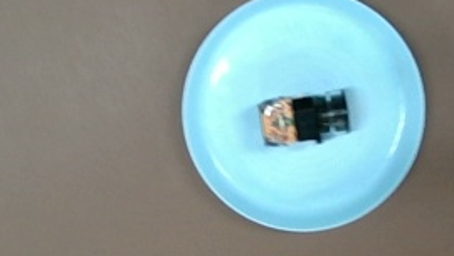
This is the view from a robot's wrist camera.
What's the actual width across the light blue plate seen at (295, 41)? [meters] 0.185 meters
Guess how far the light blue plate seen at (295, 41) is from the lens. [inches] 19.7 inches
